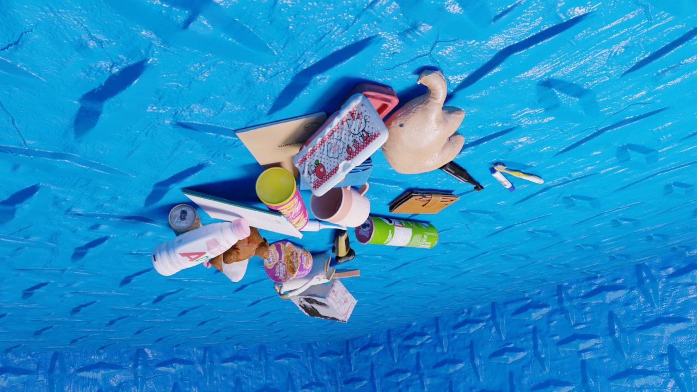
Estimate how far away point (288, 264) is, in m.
1.296
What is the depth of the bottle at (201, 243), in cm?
99.2
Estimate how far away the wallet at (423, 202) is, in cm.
115.9
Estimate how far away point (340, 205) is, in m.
0.984
